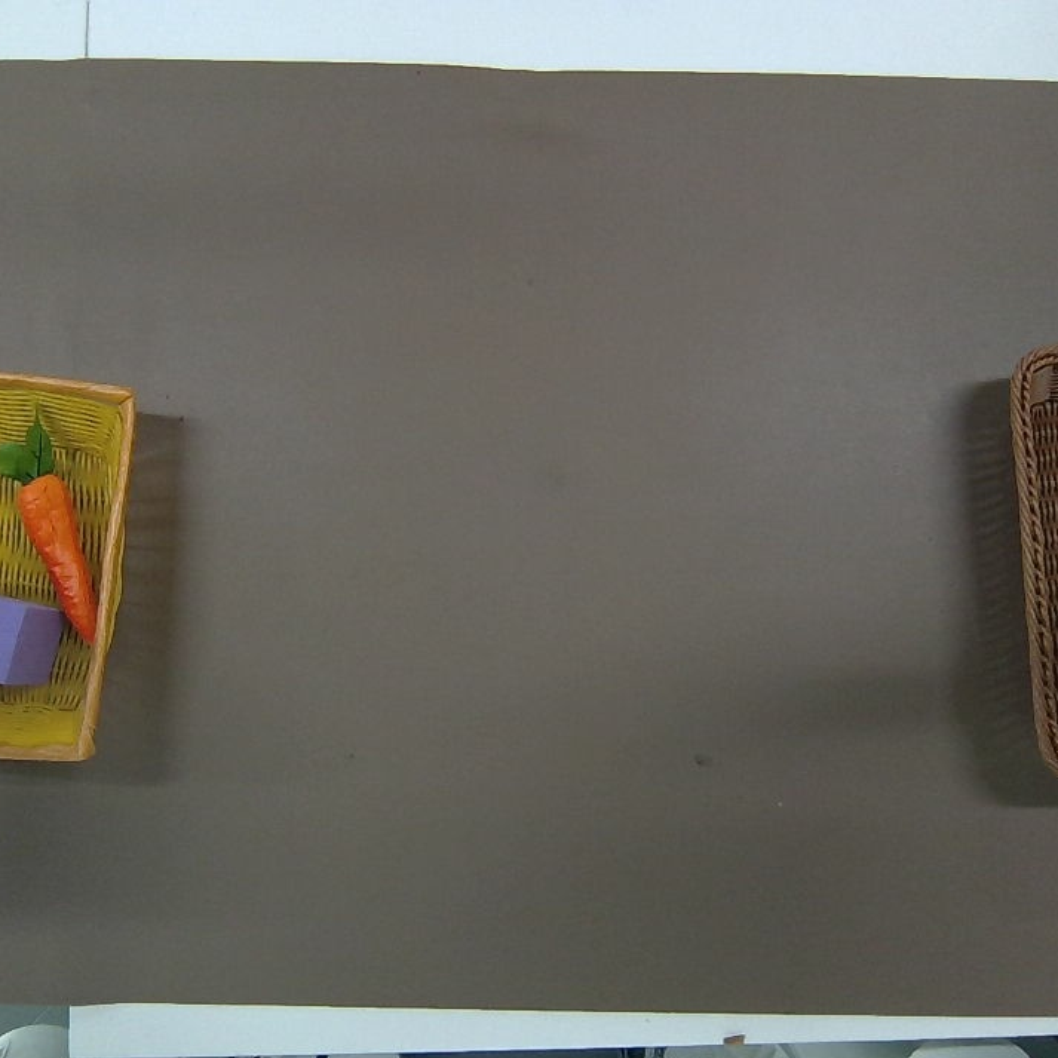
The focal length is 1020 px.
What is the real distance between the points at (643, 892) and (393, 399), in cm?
45.7
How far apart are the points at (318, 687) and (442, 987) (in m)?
0.261
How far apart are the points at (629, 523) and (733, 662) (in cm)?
14.5
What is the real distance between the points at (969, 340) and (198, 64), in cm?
70.9
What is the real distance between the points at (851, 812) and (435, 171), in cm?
64.5
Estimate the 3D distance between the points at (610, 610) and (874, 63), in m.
0.533
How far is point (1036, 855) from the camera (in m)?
0.834
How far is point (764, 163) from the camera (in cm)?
88.1
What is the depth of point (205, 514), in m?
0.851
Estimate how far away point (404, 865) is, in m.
0.830
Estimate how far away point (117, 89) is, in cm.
88.1
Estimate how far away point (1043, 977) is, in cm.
82.0
